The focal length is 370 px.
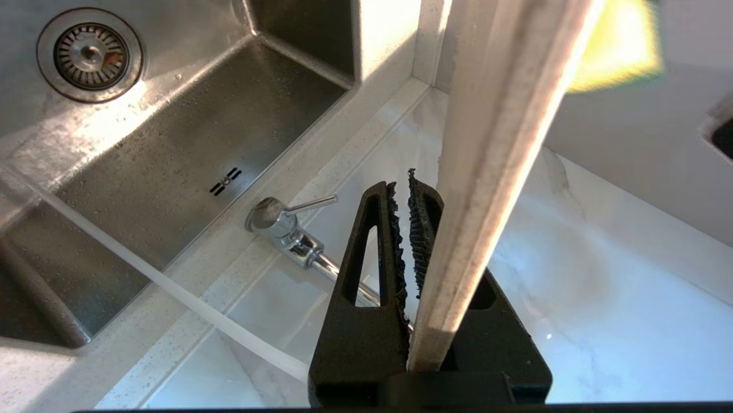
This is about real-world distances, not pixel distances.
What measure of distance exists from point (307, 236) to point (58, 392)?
1.062ft

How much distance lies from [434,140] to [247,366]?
1.597ft

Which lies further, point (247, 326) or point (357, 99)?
point (357, 99)

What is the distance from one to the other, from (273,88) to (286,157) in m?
0.132

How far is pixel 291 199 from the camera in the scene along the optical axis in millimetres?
606

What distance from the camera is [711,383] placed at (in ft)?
1.644

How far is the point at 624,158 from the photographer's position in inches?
23.78

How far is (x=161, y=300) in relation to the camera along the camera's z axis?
46.8 centimetres

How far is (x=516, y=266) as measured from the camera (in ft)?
1.902

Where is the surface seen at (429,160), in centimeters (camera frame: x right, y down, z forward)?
(11.7, -8.7, 66.9)

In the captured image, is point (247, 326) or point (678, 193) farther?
point (678, 193)

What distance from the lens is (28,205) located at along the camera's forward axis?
1.574ft

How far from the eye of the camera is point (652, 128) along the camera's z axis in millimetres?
544

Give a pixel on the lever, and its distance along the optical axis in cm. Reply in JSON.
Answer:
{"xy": [309, 203], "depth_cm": 47.7}

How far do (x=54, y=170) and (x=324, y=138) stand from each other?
1.204 ft

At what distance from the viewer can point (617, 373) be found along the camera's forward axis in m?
0.508

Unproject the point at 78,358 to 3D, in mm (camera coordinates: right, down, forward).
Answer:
(-311, 162, 397)

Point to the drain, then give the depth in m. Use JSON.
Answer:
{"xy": [89, 51], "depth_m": 0.448}

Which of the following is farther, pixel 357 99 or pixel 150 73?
pixel 357 99
